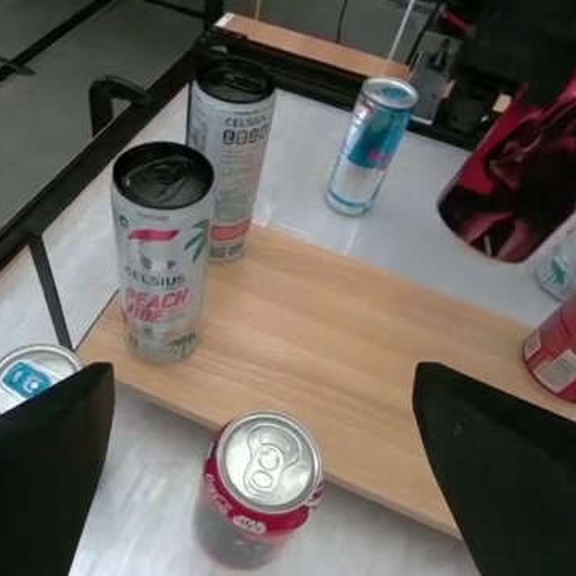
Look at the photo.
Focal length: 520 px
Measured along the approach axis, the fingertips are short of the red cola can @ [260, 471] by 12 cm.
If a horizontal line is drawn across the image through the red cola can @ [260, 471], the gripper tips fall above it.
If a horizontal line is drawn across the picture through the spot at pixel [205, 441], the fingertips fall above it.
